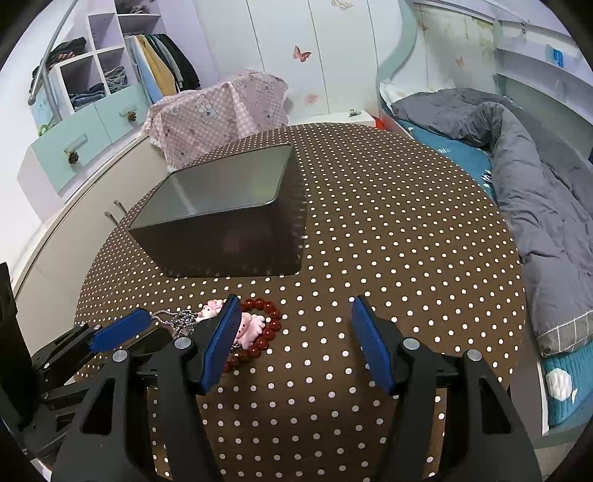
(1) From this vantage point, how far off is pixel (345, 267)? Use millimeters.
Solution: 168 mm
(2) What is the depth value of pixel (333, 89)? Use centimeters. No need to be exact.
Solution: 133 cm
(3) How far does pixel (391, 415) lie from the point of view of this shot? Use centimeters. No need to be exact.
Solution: 9 cm
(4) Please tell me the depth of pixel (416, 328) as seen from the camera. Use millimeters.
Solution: 122 mm
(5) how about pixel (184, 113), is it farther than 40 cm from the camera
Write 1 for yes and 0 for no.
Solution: 1
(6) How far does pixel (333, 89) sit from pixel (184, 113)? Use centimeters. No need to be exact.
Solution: 104 cm
